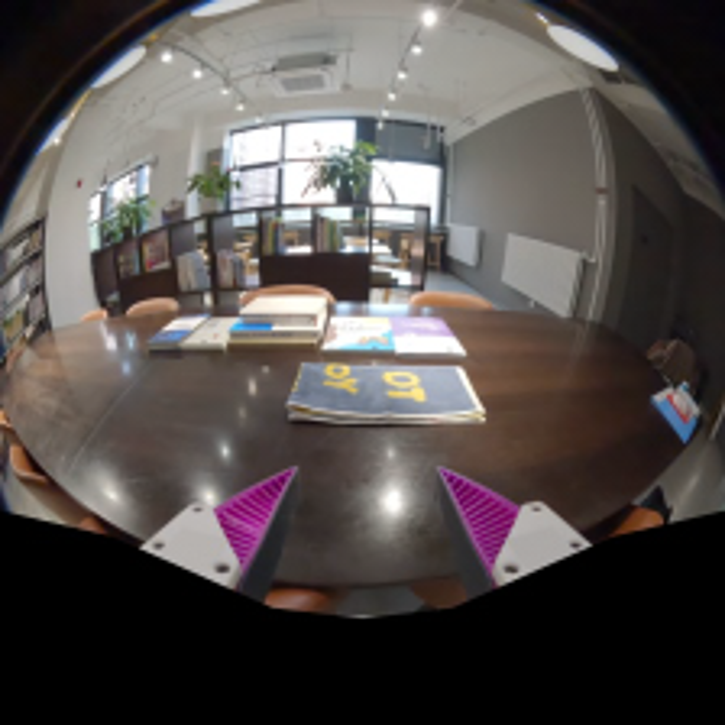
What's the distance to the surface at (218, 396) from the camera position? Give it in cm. Somewhere near 53.7 cm.
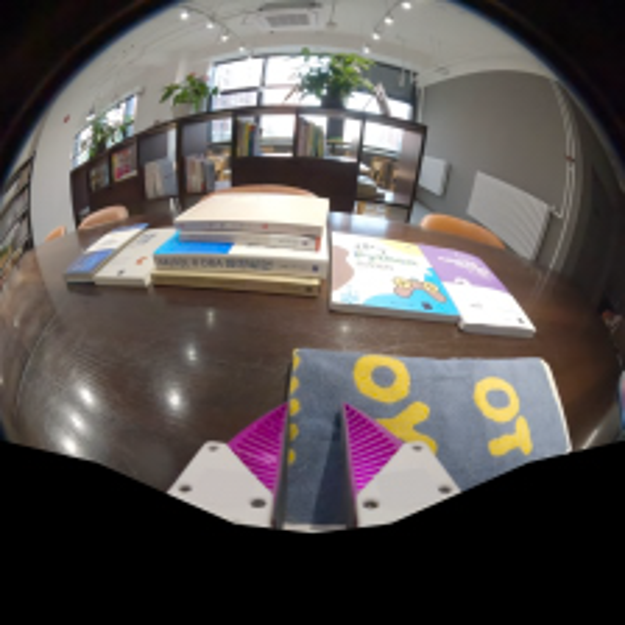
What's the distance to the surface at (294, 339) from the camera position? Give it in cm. Somewhere near 26.6 cm.
